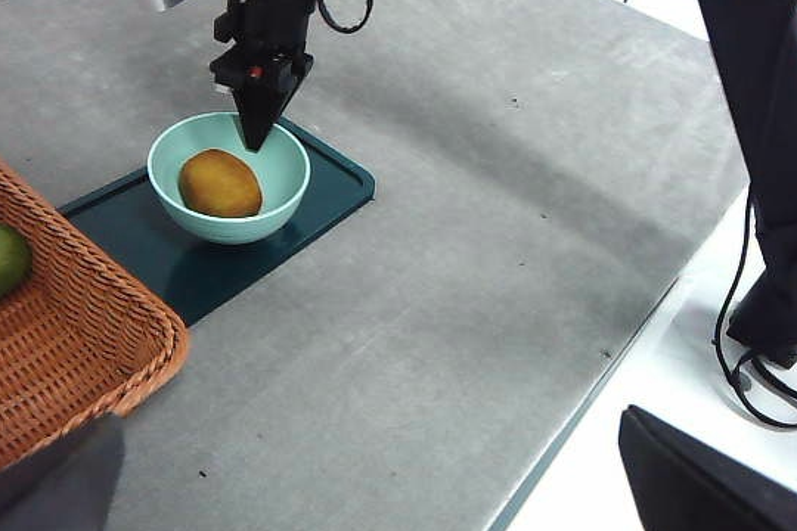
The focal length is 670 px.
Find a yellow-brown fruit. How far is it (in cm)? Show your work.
Pixel: (220, 182)
Edges: (179, 183), (259, 183)
Size in pixels = 259 - 179 = 80 px
Actual size ≈ 6.3 cm
Depth = focal length · actual size / size in pixels = 670 · 6.3 / 80 = 52.8 cm
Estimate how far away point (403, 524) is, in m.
0.421
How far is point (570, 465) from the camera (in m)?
0.466
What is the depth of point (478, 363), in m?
0.513
